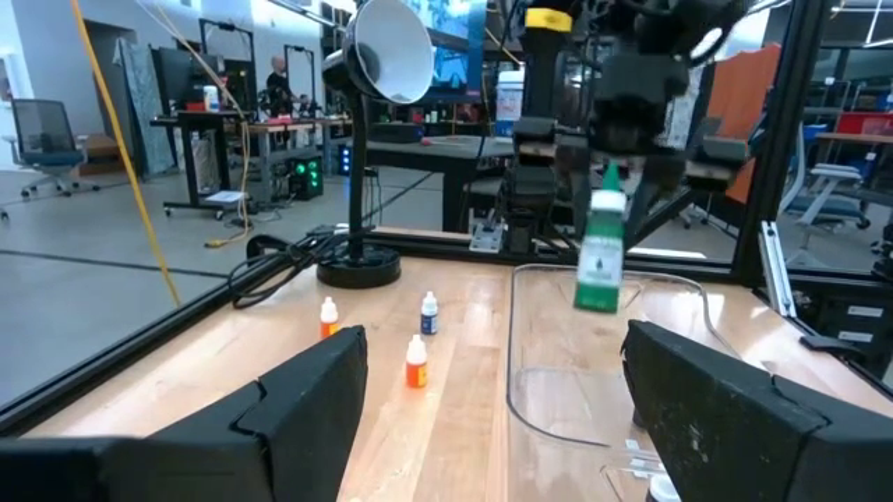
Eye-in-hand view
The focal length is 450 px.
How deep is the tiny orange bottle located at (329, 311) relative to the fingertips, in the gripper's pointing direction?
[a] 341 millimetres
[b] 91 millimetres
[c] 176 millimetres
[a]

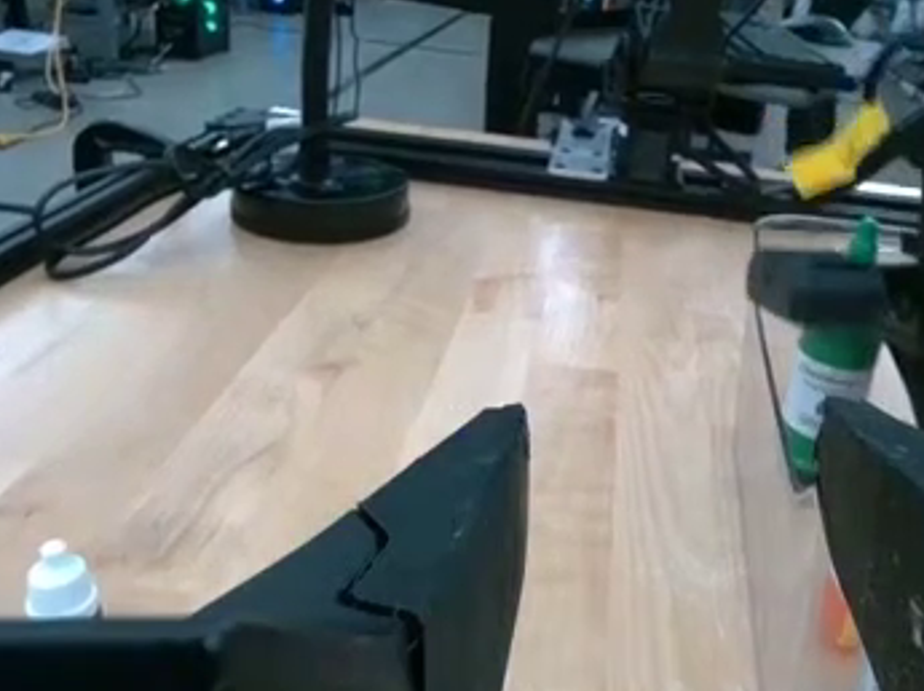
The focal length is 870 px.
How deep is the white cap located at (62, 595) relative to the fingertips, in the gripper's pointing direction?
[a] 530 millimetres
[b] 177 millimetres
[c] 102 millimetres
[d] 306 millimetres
[c]

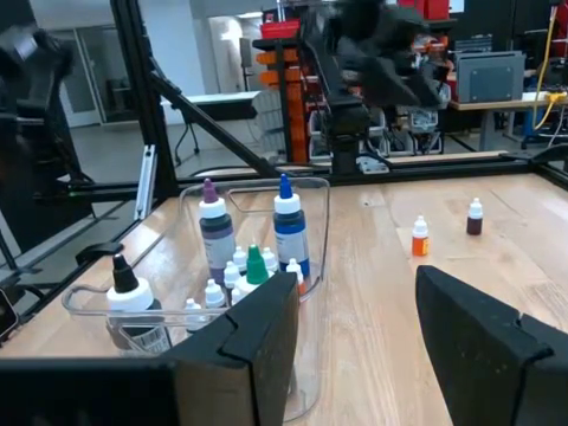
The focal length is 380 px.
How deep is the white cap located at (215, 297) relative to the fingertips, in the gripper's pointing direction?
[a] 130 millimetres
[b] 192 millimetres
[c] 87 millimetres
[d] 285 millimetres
[b]

